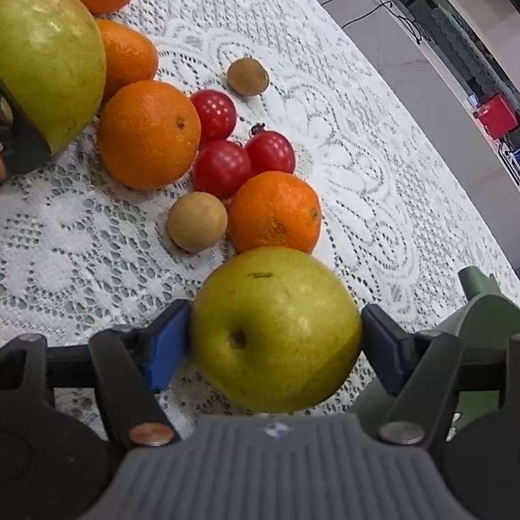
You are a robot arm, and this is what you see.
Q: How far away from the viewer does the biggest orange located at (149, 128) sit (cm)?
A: The biggest orange located at (149, 128) sits about 16.2 cm away.
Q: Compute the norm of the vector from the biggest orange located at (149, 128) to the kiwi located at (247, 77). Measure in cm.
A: About 12.2 cm.
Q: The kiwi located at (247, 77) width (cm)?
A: I'd estimate 2.8 cm.
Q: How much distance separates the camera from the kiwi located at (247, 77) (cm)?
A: It's about 26.7 cm away.
